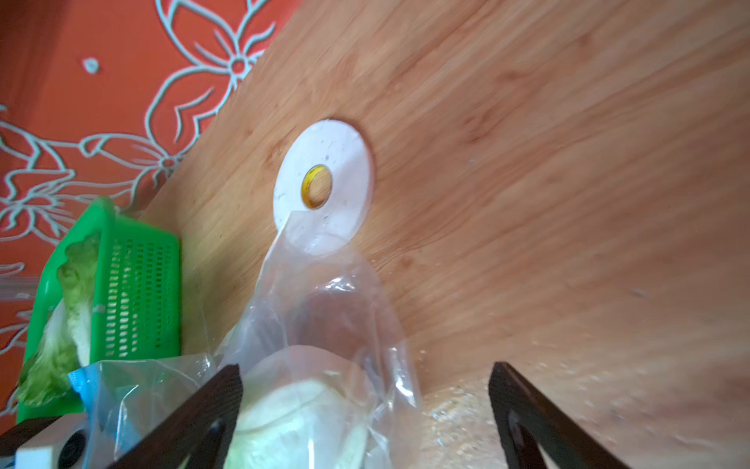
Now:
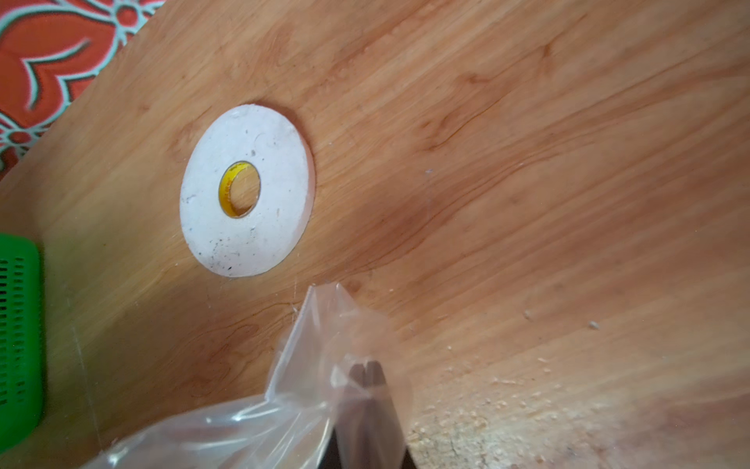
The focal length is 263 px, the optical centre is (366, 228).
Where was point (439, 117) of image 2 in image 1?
[481, 113]
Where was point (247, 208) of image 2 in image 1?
[322, 201]
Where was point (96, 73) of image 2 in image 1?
[217, 111]
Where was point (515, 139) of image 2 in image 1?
[554, 124]
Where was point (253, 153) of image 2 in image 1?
[327, 157]
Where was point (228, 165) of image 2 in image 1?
[308, 169]
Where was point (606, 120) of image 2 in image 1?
[649, 96]
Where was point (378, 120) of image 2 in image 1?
[428, 121]
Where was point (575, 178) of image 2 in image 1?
[616, 153]
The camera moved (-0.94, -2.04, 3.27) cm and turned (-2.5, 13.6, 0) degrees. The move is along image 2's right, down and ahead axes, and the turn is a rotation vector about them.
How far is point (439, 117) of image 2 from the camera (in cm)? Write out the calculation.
Same point in image 1: (481, 113)
Lens distortion: small, but non-square pixels can throw off triangulation
Depth ≈ 16.4 cm
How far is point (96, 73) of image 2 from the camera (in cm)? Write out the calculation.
Same point in image 1: (217, 111)
Lens distortion: small, but non-square pixels can throw off triangulation
Depth ≈ 33.1 cm
